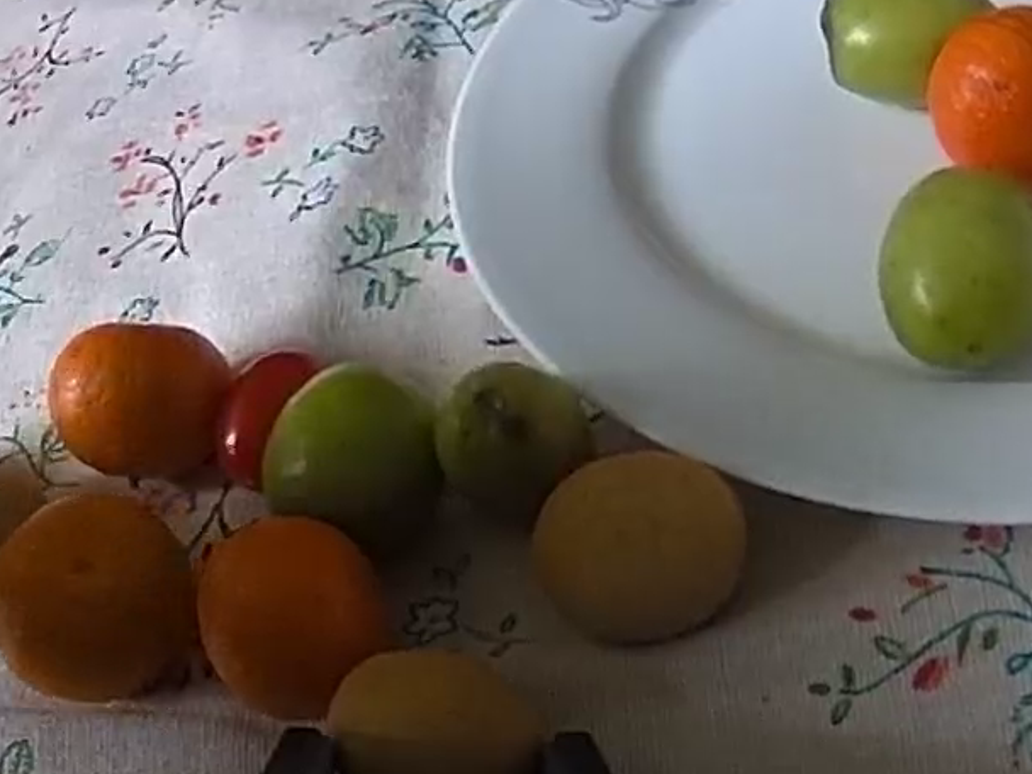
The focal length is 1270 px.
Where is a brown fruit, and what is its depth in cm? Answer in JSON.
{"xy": [635, 549], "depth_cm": 17.0}
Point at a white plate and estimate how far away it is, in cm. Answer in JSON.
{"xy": [717, 274], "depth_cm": 21.5}
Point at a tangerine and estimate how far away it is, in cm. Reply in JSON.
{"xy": [1022, 94], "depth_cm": 18.6}
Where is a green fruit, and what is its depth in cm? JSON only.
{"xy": [348, 457], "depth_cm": 19.3}
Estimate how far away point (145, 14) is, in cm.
36.0
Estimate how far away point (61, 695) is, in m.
0.195
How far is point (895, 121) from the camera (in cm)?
22.3
